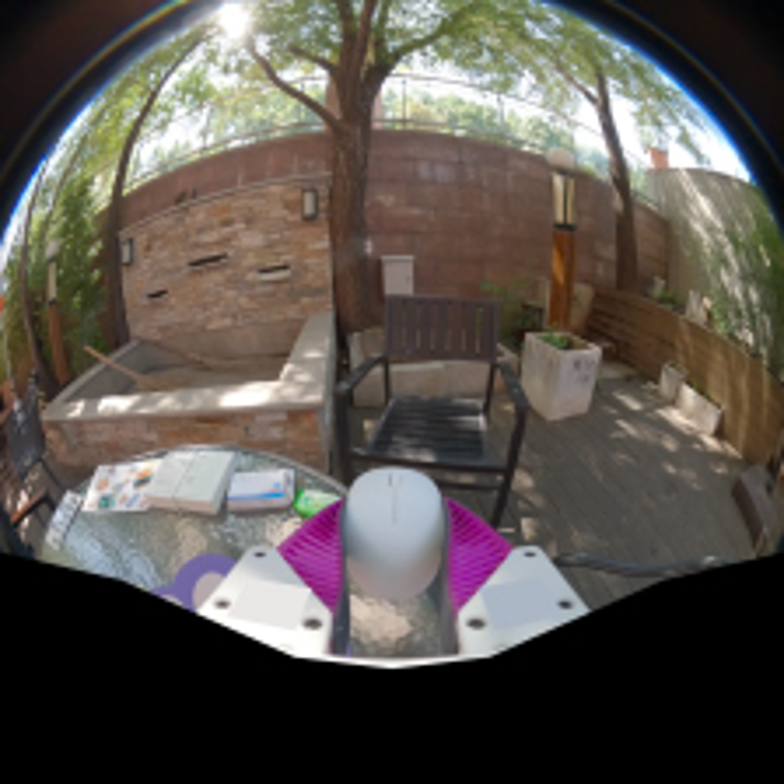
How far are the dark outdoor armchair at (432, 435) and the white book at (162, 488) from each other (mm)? 875 mm
